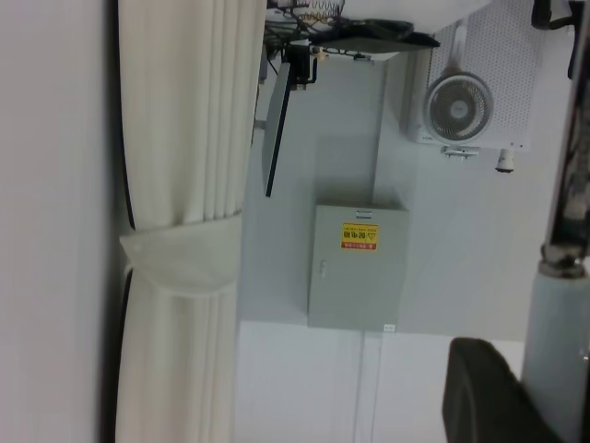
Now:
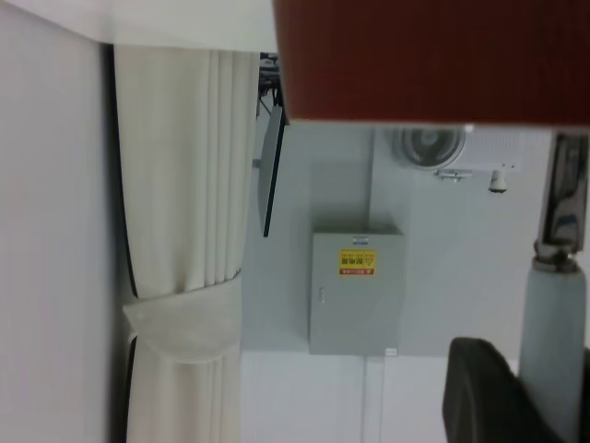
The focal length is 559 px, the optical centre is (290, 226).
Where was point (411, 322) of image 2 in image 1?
[411, 299]
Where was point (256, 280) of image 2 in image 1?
[258, 251]
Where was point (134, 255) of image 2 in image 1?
[132, 182]
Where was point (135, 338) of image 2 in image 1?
[132, 270]
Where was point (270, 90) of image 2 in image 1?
[278, 53]
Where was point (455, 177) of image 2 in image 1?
[463, 155]
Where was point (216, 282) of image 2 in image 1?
[215, 217]
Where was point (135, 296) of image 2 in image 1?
[133, 228]
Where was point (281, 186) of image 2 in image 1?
[286, 158]
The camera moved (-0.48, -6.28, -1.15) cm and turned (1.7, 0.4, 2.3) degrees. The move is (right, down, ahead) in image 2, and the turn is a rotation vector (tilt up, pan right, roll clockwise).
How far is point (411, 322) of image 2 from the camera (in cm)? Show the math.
Match in image 1: (411, 299)
Lens distortion: small
Without the rotation = (411, 299) rotated by (-1.7, -0.4, -2.3) degrees = (411, 311)
Disparity in y = 311 - 322 = -11 px
Pixels from centre = 311 - 226 = 85 px
Depth = (focal length * move down - pixels from centre * move ahead) / disparity = (559 * (-6.28) - 85 * (-1.15)) / (-11) = (-3510.52 - (-97.75)) / (-11) = -3412.77 / (-11) = 310.3 cm
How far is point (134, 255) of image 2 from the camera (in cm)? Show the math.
Match in image 1: (132, 182)
Lens distortion: small
Without the rotation = (132, 182) rotated by (-1.7, -0.4, -2.3) degrees = (127, 205)
Disparity in y = 205 - 255 = -50 px
Pixels from centre = 205 - 226 = -21 px
Depth = (focal length * move down - pixels from centre * move ahead) / disparity = (559 * (-6.28) - (-21) * (-1.15)) / (-50) = (-3510.52 - 24.15) / (-50) = -3534.67 / (-50) = 70.7 cm
